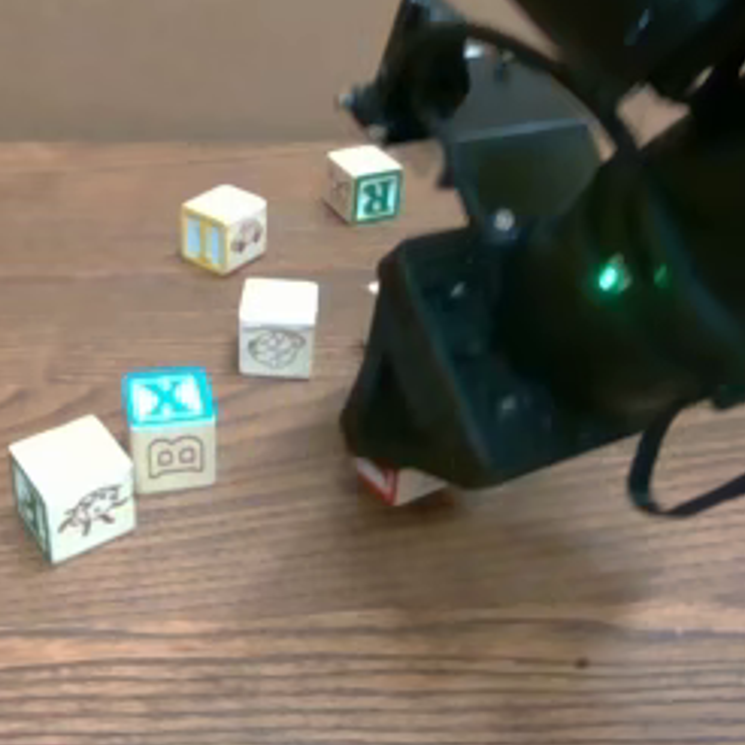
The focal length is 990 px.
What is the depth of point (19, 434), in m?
0.369
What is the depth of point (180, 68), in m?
0.608
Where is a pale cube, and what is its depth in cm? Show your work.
Location: (277, 301)
Endpoints: (274, 377), (280, 280)
Apparent size = √((280 − 274)² + (377 − 280)²) = 97 px
Actual size ≈ 3.9 cm
Depth = focal length × actual size / apparent size = 990 × 3.9 / 97 = 39.8 cm
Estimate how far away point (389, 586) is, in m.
0.312
